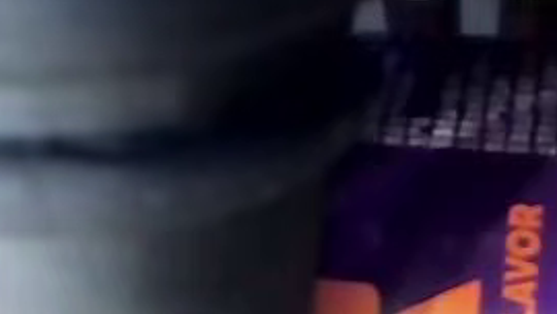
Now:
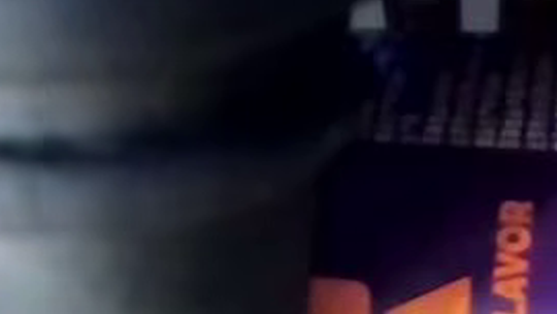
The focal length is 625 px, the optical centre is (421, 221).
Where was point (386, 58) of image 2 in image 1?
on the gripper
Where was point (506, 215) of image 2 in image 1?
moved
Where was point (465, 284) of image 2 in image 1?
moved
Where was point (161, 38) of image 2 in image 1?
on the gripper
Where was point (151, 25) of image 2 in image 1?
on the gripper
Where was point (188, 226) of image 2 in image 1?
on the gripper
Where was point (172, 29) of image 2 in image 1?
on the gripper
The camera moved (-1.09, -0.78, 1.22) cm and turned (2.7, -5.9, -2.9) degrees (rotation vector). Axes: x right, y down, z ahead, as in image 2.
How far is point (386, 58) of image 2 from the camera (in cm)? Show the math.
Same point in image 1: it moves with the camera, so can't triangulate
Estimated depth ≈ 8.8 cm
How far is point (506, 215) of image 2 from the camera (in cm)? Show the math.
Same point in image 1: it moved, so can't triangulate
Estimated depth ≈ 7.4 cm
